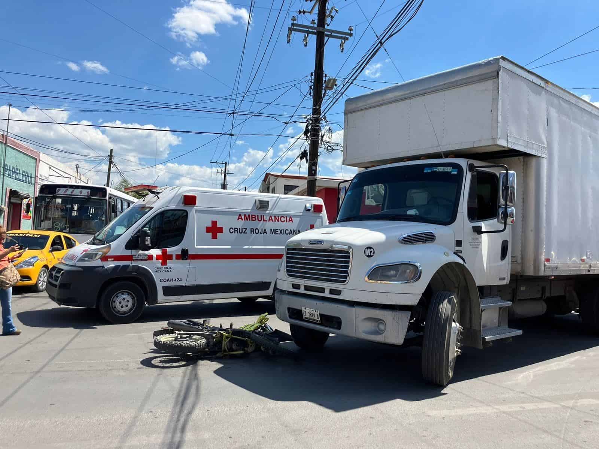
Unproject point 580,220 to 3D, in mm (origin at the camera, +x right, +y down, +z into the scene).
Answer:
(4351, -61, 7445)

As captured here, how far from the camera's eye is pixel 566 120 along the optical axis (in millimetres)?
7277

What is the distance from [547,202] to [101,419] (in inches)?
242

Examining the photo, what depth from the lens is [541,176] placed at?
6.69 meters

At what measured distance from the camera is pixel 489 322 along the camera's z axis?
620 centimetres

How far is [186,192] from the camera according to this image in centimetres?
922

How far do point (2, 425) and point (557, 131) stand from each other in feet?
24.9

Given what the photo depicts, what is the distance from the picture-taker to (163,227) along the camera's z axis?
352 inches

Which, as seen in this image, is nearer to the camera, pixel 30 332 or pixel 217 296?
pixel 30 332

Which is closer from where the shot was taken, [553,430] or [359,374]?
[553,430]

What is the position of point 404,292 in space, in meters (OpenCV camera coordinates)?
(1.10, 0.71, 5.02)

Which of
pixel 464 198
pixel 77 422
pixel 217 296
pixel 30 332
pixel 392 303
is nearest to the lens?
pixel 77 422

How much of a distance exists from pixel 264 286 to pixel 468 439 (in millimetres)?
6409

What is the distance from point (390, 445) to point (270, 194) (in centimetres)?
695

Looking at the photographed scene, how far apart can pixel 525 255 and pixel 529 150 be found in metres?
1.43

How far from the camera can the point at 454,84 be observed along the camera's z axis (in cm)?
639

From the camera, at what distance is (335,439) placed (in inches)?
153

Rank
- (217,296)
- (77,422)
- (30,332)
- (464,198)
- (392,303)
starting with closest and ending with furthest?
1. (77,422)
2. (392,303)
3. (464,198)
4. (30,332)
5. (217,296)

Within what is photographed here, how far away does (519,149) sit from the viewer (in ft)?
20.7

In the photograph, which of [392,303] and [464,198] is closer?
[392,303]

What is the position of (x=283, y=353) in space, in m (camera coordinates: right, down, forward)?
(-0.21, 1.70, 6.32)

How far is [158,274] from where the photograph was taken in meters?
8.76

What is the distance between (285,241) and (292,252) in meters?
4.34
